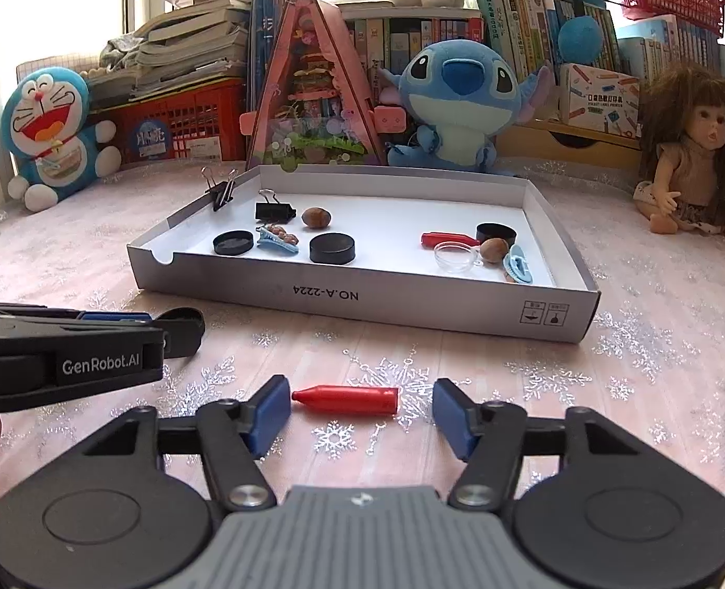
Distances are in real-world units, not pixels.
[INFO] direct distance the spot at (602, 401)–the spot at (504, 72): 38.3cm
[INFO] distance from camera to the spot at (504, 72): 37.9cm
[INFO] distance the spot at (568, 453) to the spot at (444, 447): 8.9cm
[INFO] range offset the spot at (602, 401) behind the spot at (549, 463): 3.1cm
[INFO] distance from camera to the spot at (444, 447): 14.9cm
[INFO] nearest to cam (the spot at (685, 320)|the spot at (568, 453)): the spot at (568, 453)
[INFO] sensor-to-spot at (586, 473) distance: 5.6cm
